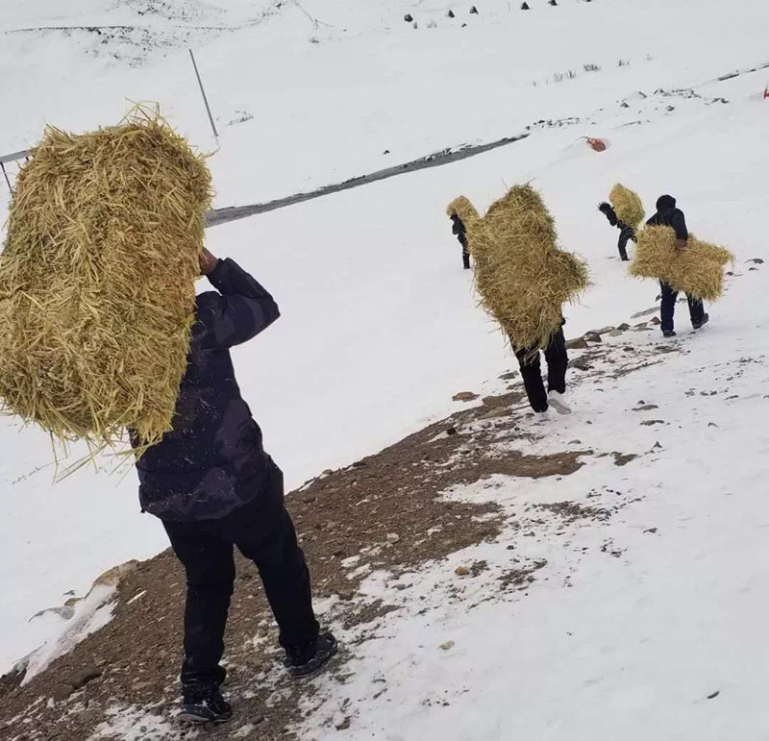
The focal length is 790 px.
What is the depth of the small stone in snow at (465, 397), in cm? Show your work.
Endpoints: (452, 396), (478, 396)
Real size ≈ 32.4 cm
Size in pixels = 478 − 452 = 26 px
Distance = focal length × real size / size in pixels = 790 × 32.4 / 26 = 984.5 cm
